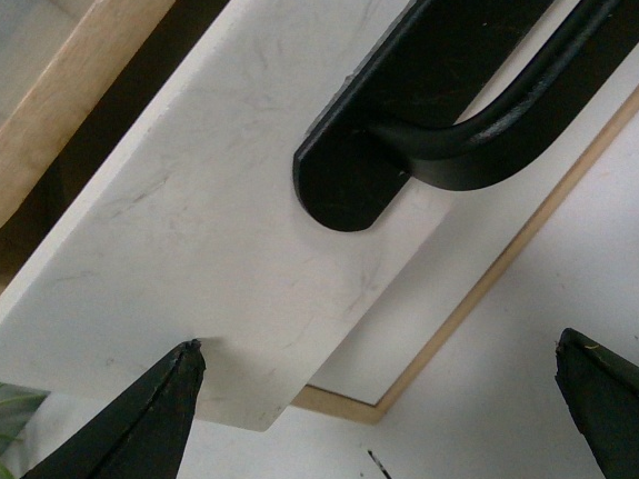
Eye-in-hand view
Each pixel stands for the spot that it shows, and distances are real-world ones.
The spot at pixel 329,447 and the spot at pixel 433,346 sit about 0.086 m from each other.
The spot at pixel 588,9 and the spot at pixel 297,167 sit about 0.056 m from each other.
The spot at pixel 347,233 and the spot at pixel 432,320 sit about 0.129 m from each other.
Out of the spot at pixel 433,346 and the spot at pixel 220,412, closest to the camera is the spot at pixel 220,412.
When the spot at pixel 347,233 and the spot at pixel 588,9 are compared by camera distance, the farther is the spot at pixel 347,233.
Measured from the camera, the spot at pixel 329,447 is 0.252 m away.
